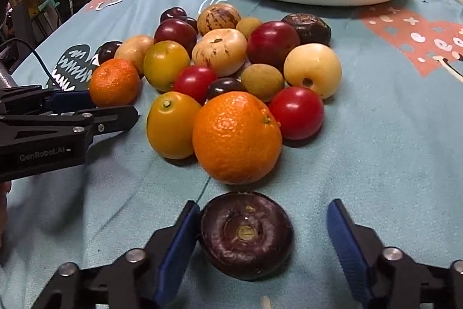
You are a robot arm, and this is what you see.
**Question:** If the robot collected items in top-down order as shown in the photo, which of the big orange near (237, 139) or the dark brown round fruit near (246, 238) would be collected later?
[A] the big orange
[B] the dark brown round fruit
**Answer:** [B]

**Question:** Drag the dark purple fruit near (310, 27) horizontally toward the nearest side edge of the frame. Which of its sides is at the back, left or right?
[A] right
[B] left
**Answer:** [B]

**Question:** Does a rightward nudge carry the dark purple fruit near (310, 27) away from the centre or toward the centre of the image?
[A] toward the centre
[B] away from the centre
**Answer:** [B]

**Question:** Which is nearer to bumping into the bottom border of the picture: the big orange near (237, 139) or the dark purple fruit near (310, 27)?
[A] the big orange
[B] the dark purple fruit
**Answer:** [A]

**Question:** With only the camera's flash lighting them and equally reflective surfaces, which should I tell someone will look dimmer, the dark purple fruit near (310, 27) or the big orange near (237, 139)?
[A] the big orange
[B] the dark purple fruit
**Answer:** [B]

